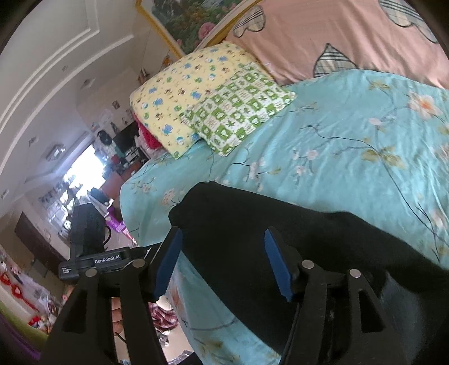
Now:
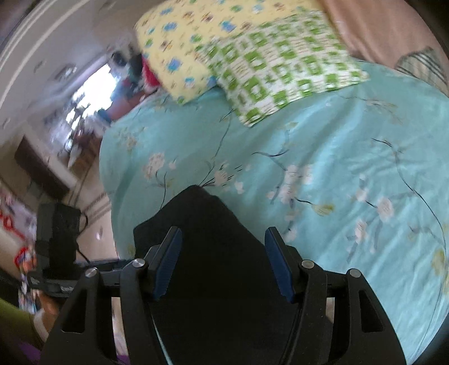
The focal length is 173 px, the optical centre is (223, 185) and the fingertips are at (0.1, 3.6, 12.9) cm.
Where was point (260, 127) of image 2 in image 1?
[232, 153]
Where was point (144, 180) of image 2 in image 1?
[163, 207]
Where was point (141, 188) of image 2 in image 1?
[162, 213]
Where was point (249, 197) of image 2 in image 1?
[233, 184]
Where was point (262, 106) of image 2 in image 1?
[231, 142]
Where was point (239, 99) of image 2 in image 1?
[215, 142]
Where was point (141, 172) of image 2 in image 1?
[160, 204]
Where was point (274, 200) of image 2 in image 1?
[247, 180]
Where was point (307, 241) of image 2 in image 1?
[270, 187]
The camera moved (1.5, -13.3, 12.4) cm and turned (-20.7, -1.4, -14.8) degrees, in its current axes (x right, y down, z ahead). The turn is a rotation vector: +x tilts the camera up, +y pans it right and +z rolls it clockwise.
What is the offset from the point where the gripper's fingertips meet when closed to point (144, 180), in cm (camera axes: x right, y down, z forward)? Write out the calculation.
In image 1: (163, 207)
Lens distortion: small
With the camera's turn undone = (163, 207) rotated by (20.7, 1.4, 14.8) degrees = (170, 128)
Disparity in y = 128 - 180 = -52 px
Pixels from centre = 128 - 185 = -57 px
Depth = (focal length · move down - pixels from centre · move ahead) / disparity = (173 · (-13.3) - (-57) · 12.4) / (-52) = (-2300.9 - (-706.8)) / (-52) = -1594.1 / (-52) = 30.7 cm
Right of the camera ≈ -15.1 cm
Down from the camera ≈ -1.1 cm
From the fingertips = (right, down, depth) - fingertips = (-15.1, -1.1, 30.7) - (0.1, 3.6, 12.9) = (-15.2, -4.7, 17.8) cm
Is that point where the fingertips would close? no
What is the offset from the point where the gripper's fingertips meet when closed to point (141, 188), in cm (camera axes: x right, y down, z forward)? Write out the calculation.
In image 1: (162, 213)
Lens distortion: small
With the camera's turn undone = (162, 213) rotated by (20.7, 1.4, 14.8) degrees = (168, 134)
Disparity in y = 134 - 188 = -54 px
Pixels from centre = 134 - 185 = -51 px
Depth = (focal length · move down - pixels from centre · move ahead) / disparity = (173 · (-13.3) - (-51) · 12.4) / (-54) = (-2300.9 - (-632.4)) / (-54) = -1668.5 / (-54) = 30.9 cm
Right of the camera ≈ -15.9 cm
Down from the camera ≈ 0.4 cm
From the fingertips = (right, down, depth) - fingertips = (-15.9, 0.4, 30.9) - (0.1, 3.6, 12.9) = (-16.0, -3.2, 18.0) cm
Is that point where the fingertips would close? no
